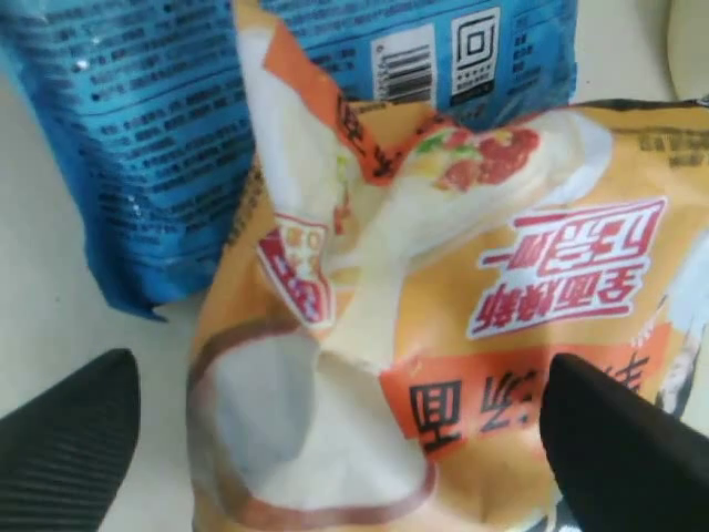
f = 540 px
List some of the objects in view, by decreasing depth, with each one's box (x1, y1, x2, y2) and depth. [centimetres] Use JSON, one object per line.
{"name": "beige round object", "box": [668, 0, 709, 100], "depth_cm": 20.7}
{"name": "blue plastic packet", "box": [0, 0, 577, 317], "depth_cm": 10.3}
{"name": "orange snack bag", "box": [187, 4, 709, 532], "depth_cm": 9.8}

